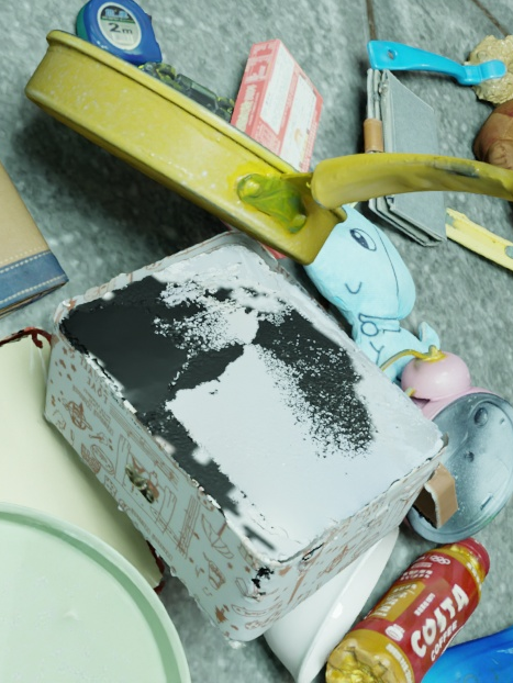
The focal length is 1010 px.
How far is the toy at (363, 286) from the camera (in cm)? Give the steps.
Opposite edges: (344, 206), (439, 339)
Real span ≈ 12.7 cm
Apparent span = sqrt((439 - 344)^2 + (339 - 206)^2) = 163 px
Distance from the camera = focal length * real span / apparent span = 1010 * 12.7 / 163 = 78.7 cm
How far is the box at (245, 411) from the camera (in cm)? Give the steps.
Opposite edges: (110, 279), (346, 569)
Real span ≈ 21.0 cm
Apparent span = sqrt((346 - 110)^2 + (569 - 279)^2) = 374 px
Distance from the camera = focal length * real span / apparent span = 1010 * 21.0 / 374 = 56.7 cm
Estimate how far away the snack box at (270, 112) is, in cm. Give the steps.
Opposite edges: (254, 44), (306, 170)
Real span ≈ 10.2 cm
Apparent span = sqrt((306 - 254)^2 + (170 - 44)^2) = 136 px
Distance from the camera = focal length * real span / apparent span = 1010 * 10.2 / 136 = 75.8 cm
